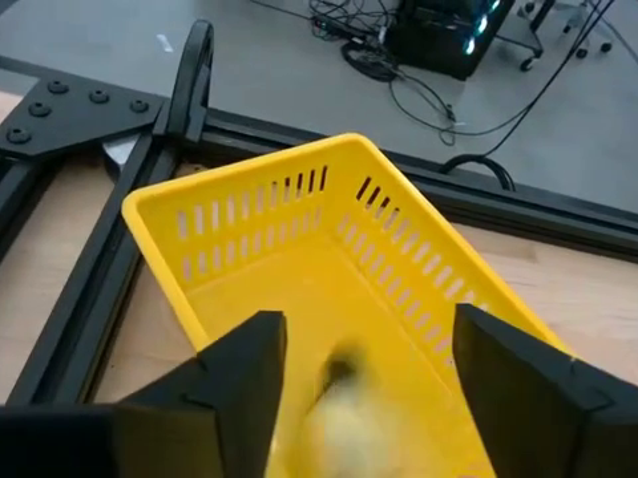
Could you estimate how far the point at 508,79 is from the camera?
7.994 feet

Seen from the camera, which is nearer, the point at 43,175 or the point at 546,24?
the point at 43,175

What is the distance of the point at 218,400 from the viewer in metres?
0.06

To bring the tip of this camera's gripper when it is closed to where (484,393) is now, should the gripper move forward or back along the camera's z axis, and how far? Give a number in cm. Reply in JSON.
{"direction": "back", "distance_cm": 2.2}

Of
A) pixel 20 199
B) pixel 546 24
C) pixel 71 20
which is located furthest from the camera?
pixel 546 24

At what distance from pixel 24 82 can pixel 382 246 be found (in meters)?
1.70

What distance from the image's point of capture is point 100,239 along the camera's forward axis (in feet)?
0.59

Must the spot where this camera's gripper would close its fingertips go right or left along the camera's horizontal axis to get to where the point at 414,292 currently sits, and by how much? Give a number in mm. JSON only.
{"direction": "right", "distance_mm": 32}

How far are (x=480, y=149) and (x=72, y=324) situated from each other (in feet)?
6.53

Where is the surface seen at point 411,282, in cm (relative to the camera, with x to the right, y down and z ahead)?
(4.3, 2.0, 19.9)

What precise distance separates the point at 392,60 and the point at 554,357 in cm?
233.5

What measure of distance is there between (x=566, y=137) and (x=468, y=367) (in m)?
2.50

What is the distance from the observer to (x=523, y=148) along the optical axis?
2.02m

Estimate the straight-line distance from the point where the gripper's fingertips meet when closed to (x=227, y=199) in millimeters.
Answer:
93

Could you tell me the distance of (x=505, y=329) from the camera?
0.09m

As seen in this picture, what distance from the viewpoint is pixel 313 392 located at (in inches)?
7.10

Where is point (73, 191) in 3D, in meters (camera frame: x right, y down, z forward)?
(-0.121, -0.023, 0.214)

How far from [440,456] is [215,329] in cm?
10.8

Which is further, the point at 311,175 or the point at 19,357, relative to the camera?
the point at 311,175

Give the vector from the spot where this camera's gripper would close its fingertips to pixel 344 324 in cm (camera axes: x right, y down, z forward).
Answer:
(0.0, 2.0, 9.5)

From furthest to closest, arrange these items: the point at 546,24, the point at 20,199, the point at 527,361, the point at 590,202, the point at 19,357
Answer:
the point at 546,24, the point at 590,202, the point at 20,199, the point at 19,357, the point at 527,361

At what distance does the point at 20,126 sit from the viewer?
20.0 centimetres

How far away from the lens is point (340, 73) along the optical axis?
2013mm

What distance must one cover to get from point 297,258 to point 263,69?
1820mm

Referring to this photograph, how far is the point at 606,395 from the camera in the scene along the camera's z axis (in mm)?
61

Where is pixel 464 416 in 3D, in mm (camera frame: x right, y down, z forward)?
(65, 79, 189)

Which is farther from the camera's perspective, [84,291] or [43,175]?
[43,175]
